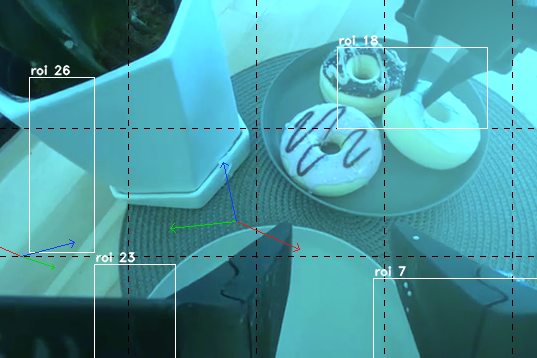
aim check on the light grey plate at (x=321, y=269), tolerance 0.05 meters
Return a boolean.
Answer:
False
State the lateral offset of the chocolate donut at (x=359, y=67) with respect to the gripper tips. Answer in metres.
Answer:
Right: 0.041 meters
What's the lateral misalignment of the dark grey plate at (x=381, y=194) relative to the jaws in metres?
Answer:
Right: 0.053 meters
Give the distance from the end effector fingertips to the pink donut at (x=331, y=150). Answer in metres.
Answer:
0.161 meters
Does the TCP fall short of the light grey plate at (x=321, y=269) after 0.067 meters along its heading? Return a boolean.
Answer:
True
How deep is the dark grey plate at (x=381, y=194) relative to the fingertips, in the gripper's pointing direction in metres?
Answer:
0.148 meters
